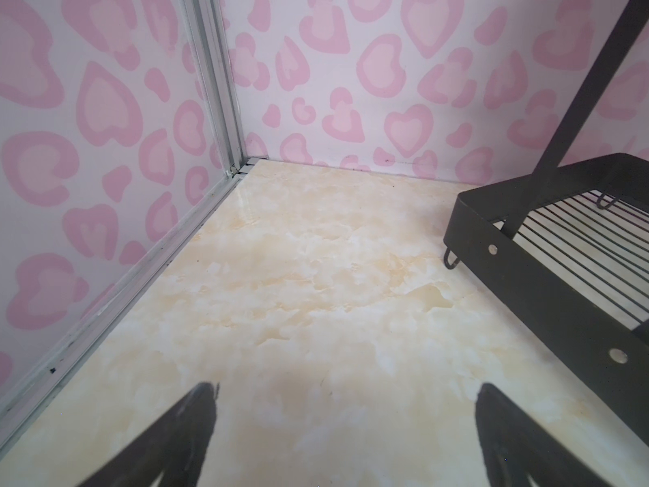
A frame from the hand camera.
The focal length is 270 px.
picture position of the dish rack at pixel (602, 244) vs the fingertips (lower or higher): higher
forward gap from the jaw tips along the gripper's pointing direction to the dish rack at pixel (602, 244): 21 centimetres
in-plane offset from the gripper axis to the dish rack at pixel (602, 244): right 29 centimetres, down 5 centimetres
